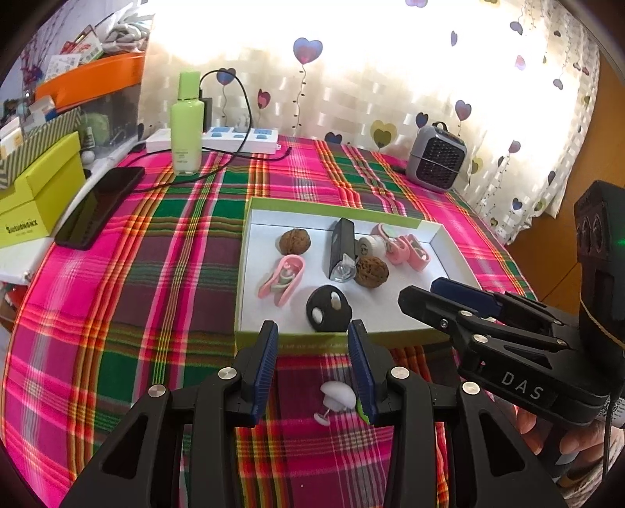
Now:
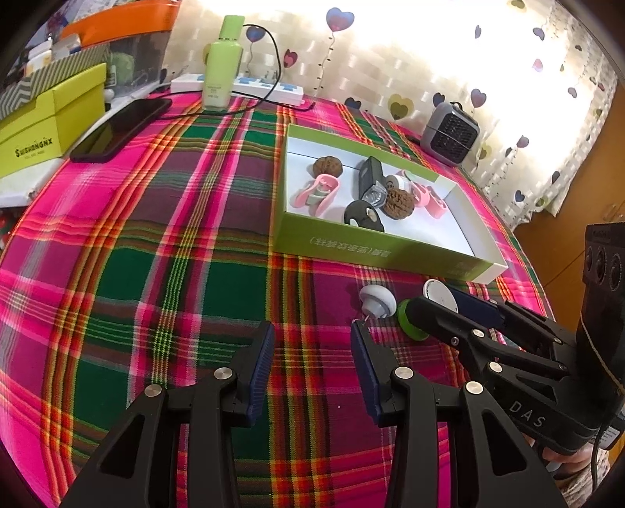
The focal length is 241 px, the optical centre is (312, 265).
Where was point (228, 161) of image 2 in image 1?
[196, 246]
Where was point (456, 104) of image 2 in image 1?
[439, 124]
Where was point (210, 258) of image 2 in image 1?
[184, 362]
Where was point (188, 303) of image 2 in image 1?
hidden
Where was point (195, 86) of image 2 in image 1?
[168, 145]
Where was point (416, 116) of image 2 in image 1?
[401, 141]
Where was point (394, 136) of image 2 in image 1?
[378, 171]
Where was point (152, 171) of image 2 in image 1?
[127, 263]
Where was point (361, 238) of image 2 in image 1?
[319, 340]
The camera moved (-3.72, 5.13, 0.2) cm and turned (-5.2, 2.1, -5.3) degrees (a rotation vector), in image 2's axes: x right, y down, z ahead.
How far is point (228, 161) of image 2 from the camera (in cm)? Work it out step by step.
Same point in image 1: (196, 246)
Lens distortion: too large to triangulate
Depth by eye ≈ 20.9 cm
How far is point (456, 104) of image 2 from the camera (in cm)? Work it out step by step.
Same point in image 1: (439, 124)
Lens distortion: too large to triangulate
Depth by eye ≈ 38.9 cm
